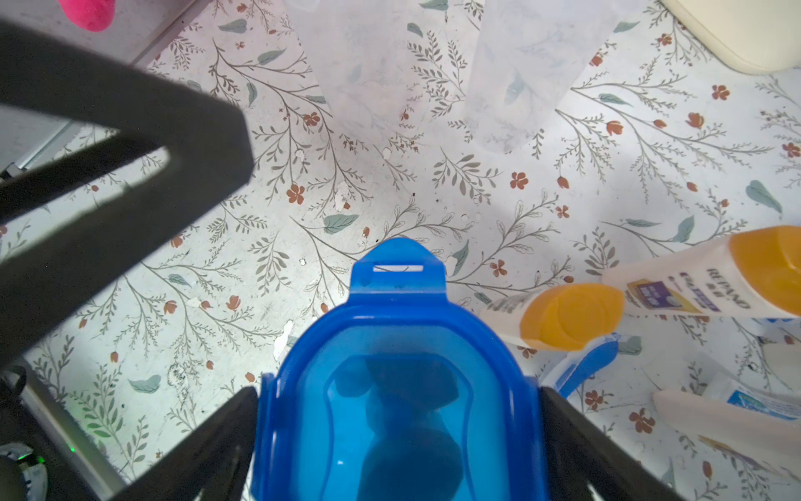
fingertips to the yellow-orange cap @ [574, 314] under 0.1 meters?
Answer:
Yes.
